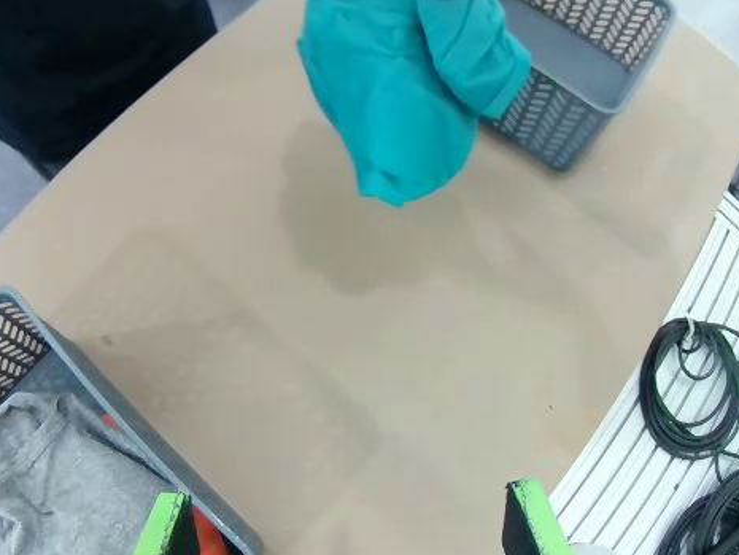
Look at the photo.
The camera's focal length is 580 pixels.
Query: Quick one: depth of pixel (107,115) (centimeters)? Roughly is fine.
Result: 67
Query: Estimate the distance that separates pixel (352,503) and the teal cloth T-shirt seen at (407,38). Use centimeters. Roughly is fine.
Result: 37
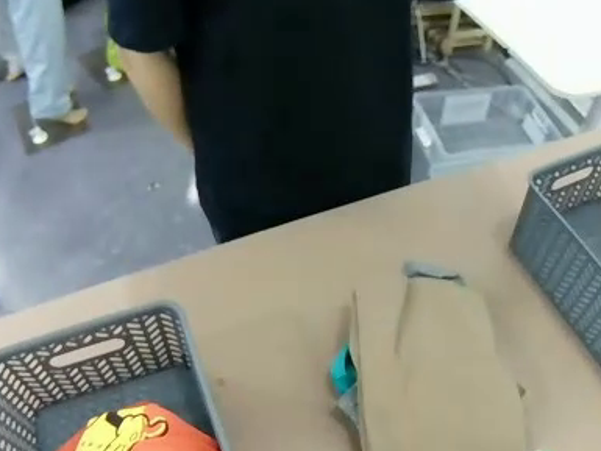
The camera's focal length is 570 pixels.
Query: Quick one: depth of the whole table seen at (241,287) (centimeters)? Roughly is fine.
Result: 70
Query: Estimate the distance that separates the whole table seen at (241,287) and pixel (208,105). Use centimeters. Roughly is fine.
Result: 24
